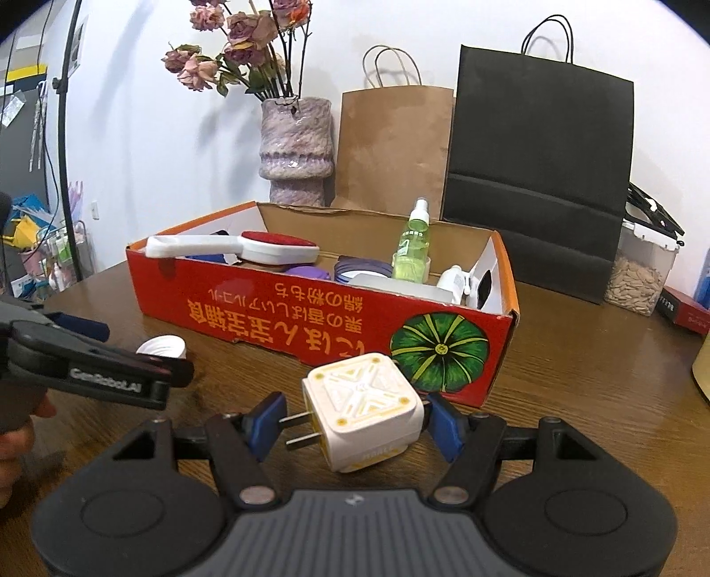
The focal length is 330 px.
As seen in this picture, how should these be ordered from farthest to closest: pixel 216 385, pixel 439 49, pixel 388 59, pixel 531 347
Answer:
pixel 388 59 > pixel 439 49 > pixel 531 347 > pixel 216 385

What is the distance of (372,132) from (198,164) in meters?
0.54

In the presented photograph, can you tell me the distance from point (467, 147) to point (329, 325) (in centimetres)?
33.6

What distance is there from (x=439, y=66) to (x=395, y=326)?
1.651ft

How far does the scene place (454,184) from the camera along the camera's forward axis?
411 millimetres

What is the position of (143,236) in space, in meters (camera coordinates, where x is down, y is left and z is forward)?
(-0.312, 0.783, 1.005)

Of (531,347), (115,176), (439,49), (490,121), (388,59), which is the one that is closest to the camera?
(531,347)

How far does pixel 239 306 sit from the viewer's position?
22.9 cm

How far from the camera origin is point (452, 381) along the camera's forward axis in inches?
7.83

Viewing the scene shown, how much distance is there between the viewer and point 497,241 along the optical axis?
311 millimetres

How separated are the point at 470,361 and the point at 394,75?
1.754 feet

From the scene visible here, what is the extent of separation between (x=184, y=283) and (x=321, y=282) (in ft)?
0.41

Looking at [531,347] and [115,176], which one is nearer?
[531,347]

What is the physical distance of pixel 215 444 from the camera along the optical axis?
0.247ft

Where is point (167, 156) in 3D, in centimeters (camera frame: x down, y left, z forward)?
(-49.6, 57.2, 78.7)

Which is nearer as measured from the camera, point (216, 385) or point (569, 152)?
point (216, 385)

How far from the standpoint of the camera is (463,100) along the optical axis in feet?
1.16

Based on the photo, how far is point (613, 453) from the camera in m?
0.16

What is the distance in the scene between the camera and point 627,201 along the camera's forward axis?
1.019 feet

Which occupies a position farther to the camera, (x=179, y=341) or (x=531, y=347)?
(x=531, y=347)

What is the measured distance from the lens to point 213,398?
199mm

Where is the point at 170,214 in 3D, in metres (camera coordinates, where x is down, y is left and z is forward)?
(-0.337, 0.588, 0.883)

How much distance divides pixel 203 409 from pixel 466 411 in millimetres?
170
